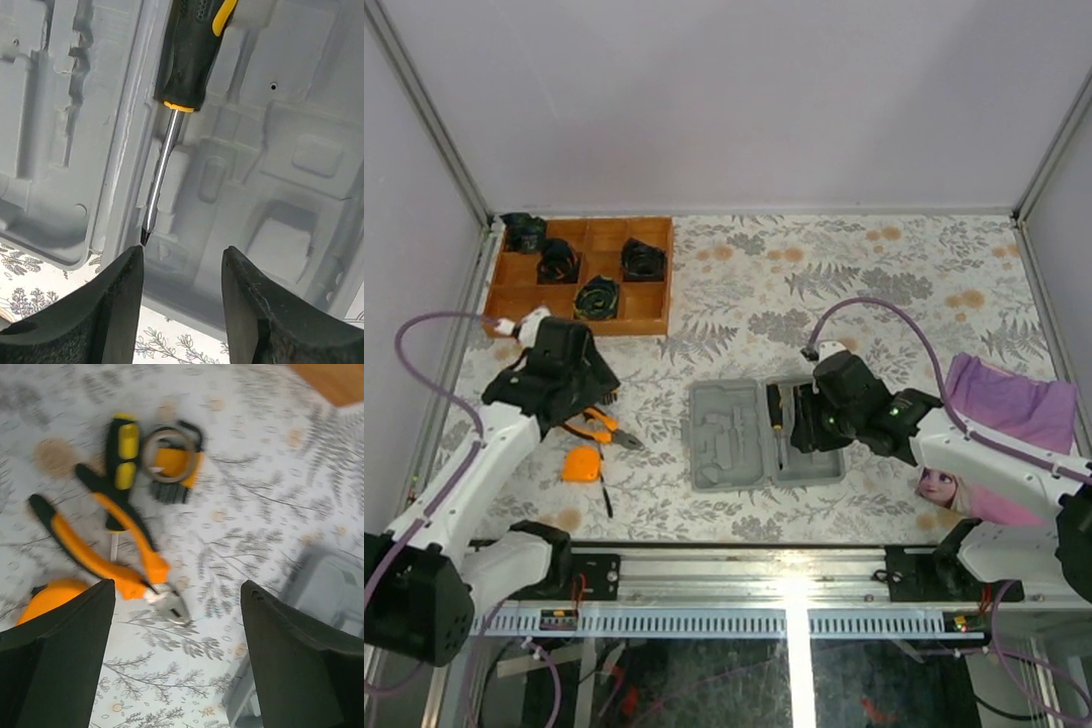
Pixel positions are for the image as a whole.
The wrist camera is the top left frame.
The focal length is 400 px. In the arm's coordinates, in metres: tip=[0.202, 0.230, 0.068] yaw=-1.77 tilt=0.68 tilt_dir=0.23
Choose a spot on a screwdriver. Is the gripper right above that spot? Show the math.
Screwdriver: at (194, 28)
Spot straight below the gripper: (219, 213)
Error right in the picture: about -0.007 m
Error up in the picture: about 0.085 m
Picture right, in the arm's axes = (cos(yaw), sin(yaw)) = (cos(-1.77), sin(-1.77)) = (-0.198, -0.980)
Picture up, in the arm's axes = (-sin(yaw), cos(yaw)) = (0.980, -0.198)
Move = error right * picture right + error up * picture up = -0.007 * (-0.198, -0.980) + 0.085 * (0.980, -0.198) = (0.085, -0.010) m
New position = tip + move = (0.202, 0.230) + (0.085, -0.010) = (0.287, 0.220) m
Length of the move = sqrt(0.085^2 + (-0.010)^2) = 0.086 m
Lined up (within 0.02 m)? 0.086 >= 0.02, so no
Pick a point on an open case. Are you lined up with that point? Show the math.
Open case: at (7, 109)
Spot straight below the gripper: (219, 213)
Error right in the picture: about -0.114 m
Error up in the picture: about 0.053 m
Picture right, in the arm's axes = (cos(yaw), sin(yaw)) = (cos(-1.77), sin(-1.77)) = (-0.198, -0.980)
Picture up, in the arm's axes = (-sin(yaw), cos(yaw)) = (0.980, -0.198)
Move = error right * picture right + error up * picture up = -0.114 * (-0.198, -0.980) + 0.053 * (0.980, -0.198) = (0.075, 0.101) m
New position = tip + move = (0.202, 0.230) + (0.075, 0.101) = (0.277, 0.331) m
Length of the move = sqrt(0.075^2 + 0.101^2) = 0.126 m
Lined up (within 0.02 m)? 0.126 >= 0.02, so no
